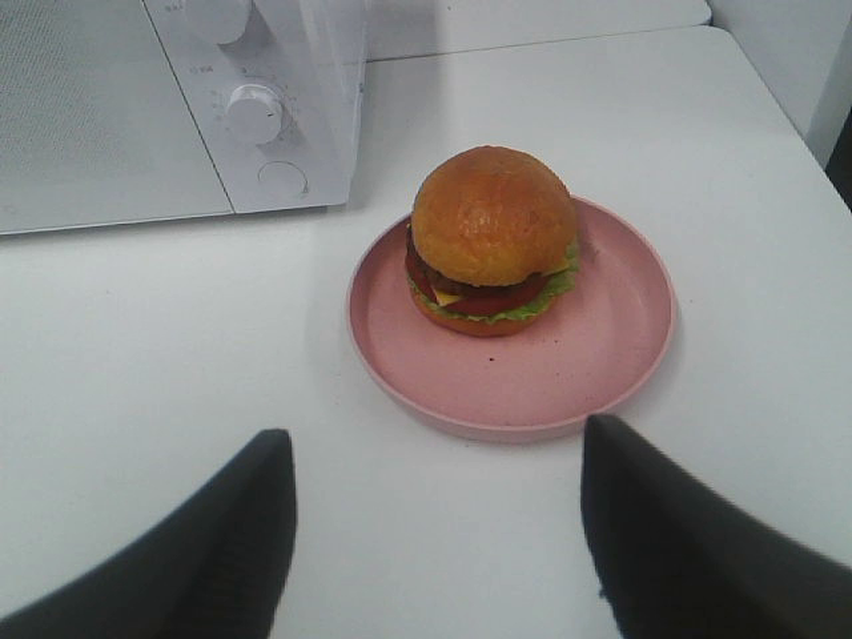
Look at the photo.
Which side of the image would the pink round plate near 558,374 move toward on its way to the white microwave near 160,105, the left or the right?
left
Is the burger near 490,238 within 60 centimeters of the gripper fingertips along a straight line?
yes
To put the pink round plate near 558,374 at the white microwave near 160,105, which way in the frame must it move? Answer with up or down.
up
